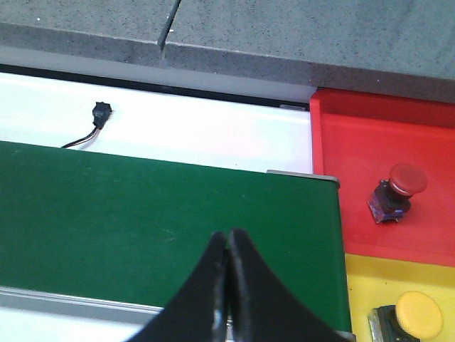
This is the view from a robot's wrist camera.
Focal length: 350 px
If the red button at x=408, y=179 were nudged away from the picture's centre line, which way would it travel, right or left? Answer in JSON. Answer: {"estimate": "right"}
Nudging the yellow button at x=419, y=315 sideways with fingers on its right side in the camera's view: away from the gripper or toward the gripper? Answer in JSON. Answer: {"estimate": "toward the gripper"}
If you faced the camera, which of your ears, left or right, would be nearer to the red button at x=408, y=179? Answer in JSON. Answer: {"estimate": "left"}
